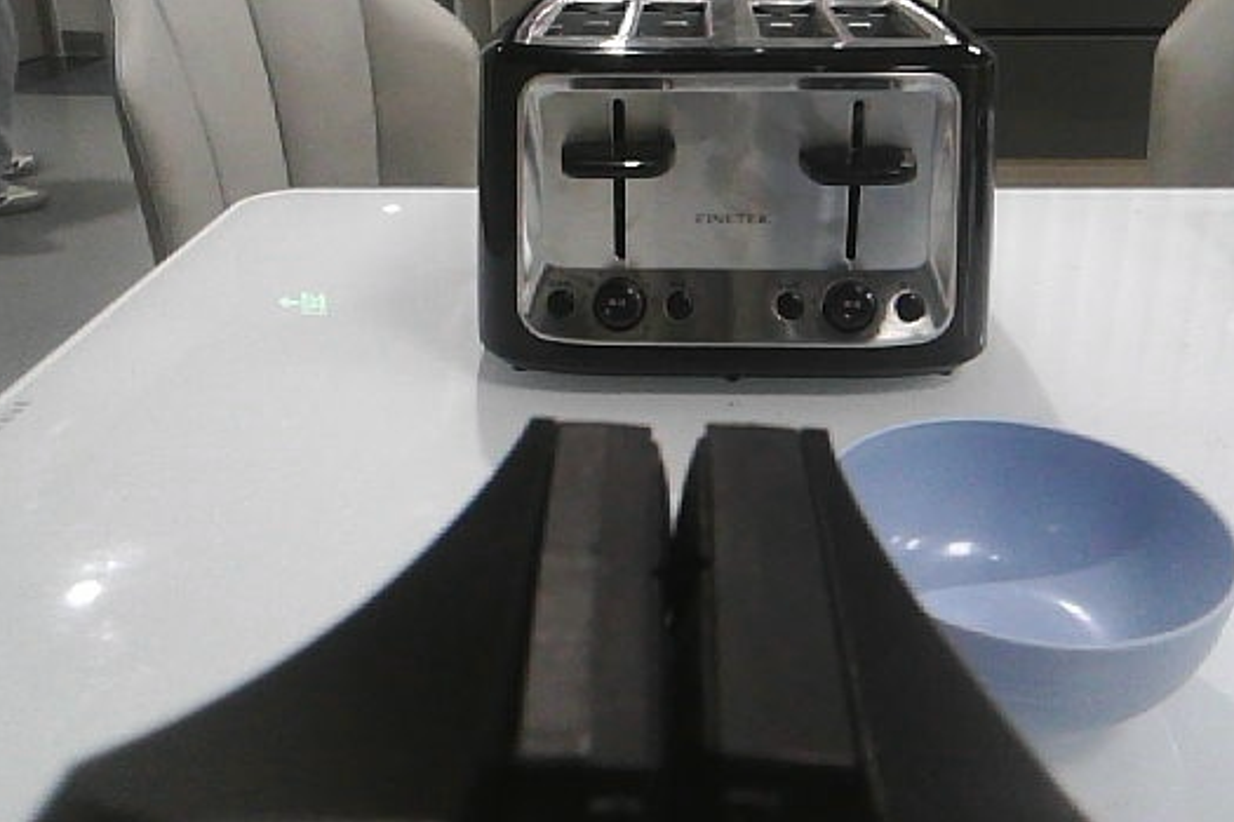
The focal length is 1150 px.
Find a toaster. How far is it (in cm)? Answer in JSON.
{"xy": [736, 182], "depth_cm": 56.3}
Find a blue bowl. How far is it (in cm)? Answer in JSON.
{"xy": [1040, 564], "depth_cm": 43.0}
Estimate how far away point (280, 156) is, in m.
1.623
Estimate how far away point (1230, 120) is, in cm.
164.9
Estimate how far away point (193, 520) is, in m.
0.481
